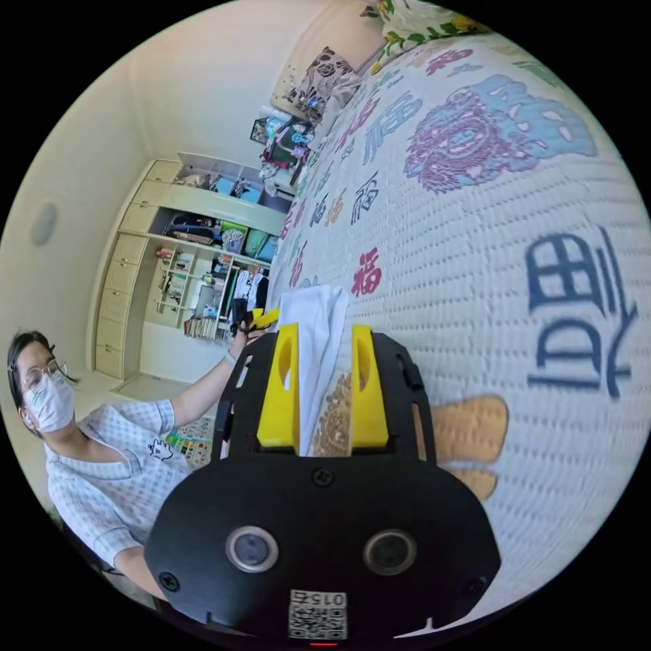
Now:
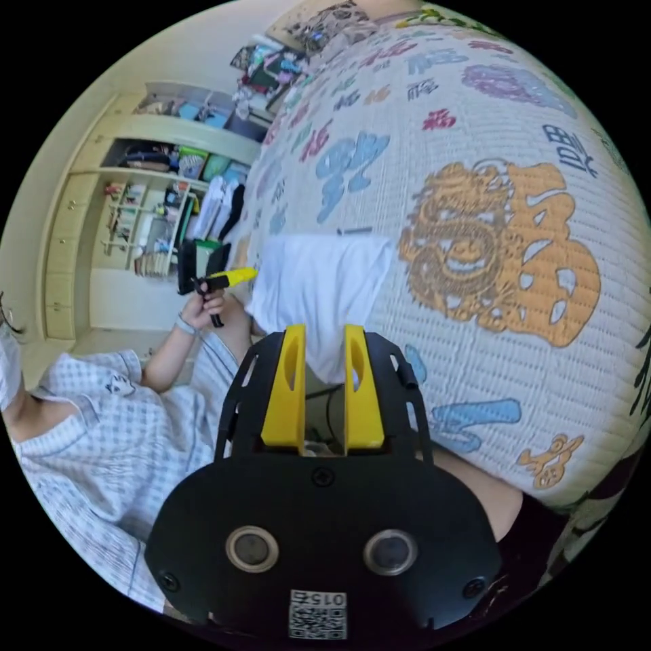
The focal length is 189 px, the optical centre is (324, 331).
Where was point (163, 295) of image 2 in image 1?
[209, 354]
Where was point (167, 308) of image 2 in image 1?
[212, 365]
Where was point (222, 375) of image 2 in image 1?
hidden
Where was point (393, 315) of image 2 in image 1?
hidden
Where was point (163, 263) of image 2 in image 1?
[210, 328]
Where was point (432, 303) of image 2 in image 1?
hidden
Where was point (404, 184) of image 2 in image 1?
[327, 375]
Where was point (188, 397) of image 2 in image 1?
hidden
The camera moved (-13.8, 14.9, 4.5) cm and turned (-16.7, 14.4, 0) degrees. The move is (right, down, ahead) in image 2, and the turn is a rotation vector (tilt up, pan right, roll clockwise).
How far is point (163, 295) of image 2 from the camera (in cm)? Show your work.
In image 1: (209, 354)
Lens distortion: too large to triangulate
Depth ≈ 201.8 cm
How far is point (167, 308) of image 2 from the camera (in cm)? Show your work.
In image 1: (212, 365)
Lens distortion: too large to triangulate
Depth ≈ 211.4 cm
